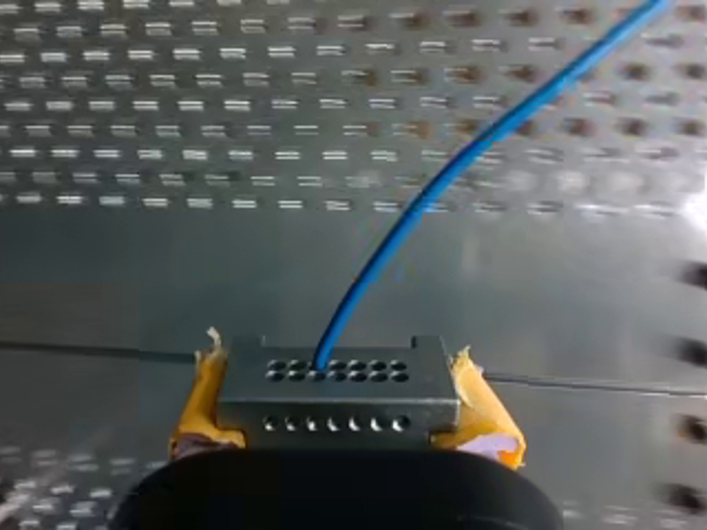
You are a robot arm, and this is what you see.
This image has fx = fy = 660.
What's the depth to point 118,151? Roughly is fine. 28 centimeters
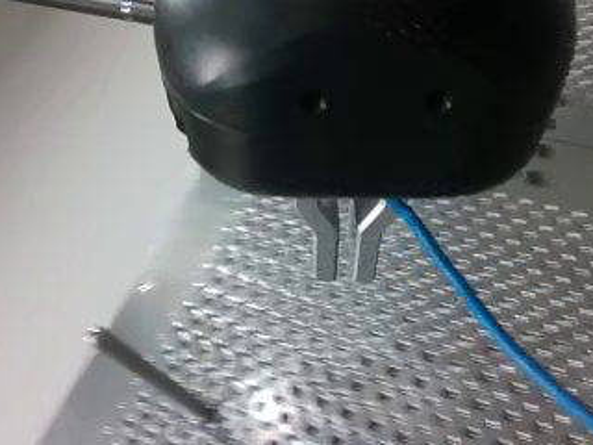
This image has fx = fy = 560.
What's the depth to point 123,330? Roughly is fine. 47 centimeters
